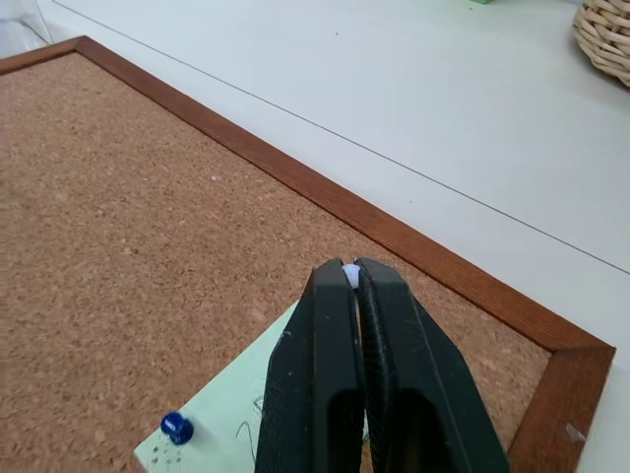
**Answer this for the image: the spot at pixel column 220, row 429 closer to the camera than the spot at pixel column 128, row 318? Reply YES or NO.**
YES

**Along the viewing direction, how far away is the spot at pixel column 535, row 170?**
232 millimeters

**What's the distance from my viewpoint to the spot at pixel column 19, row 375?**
132 millimeters

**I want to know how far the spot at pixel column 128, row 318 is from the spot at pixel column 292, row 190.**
97 millimeters

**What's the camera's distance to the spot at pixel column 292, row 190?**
200 millimeters

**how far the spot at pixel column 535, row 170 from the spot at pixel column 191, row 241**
202 millimeters

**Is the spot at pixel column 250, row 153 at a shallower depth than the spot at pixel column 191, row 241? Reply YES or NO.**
NO

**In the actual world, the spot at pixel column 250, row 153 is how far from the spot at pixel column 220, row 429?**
141 millimeters

